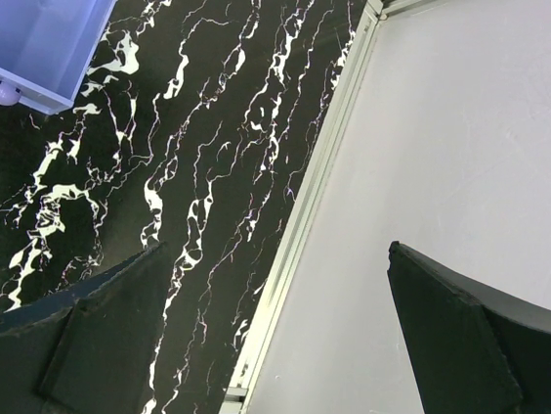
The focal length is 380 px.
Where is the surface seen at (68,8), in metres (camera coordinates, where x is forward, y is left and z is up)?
(0.329, 0.180, 0.173)

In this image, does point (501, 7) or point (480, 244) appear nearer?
point (480, 244)

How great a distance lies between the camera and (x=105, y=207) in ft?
1.204

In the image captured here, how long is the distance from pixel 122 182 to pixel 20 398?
1.086 feet

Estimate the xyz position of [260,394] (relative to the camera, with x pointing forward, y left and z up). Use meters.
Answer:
(0.546, 0.021, -0.266)

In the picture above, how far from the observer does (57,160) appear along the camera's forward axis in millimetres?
339

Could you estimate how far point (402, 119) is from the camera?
0.540 m

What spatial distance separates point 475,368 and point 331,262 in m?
0.465

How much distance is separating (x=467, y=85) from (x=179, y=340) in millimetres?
468

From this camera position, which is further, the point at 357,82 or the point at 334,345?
the point at 357,82

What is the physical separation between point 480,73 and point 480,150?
0.110m

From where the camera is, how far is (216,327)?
0.454 metres

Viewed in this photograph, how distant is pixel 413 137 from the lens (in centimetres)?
51.4

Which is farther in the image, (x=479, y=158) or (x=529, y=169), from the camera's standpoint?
(x=479, y=158)

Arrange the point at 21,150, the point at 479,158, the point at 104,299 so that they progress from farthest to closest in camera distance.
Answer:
the point at 479,158 > the point at 21,150 > the point at 104,299

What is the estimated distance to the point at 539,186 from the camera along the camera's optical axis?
379mm

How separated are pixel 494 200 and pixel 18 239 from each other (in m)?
0.464

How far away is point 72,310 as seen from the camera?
83mm

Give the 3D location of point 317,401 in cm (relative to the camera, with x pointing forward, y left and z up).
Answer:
(47.9, -5.2, -24.3)

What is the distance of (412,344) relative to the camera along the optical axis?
121 mm

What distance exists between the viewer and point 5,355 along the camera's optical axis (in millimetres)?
62

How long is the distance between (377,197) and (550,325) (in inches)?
18.35

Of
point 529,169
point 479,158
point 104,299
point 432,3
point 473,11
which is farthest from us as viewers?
point 432,3
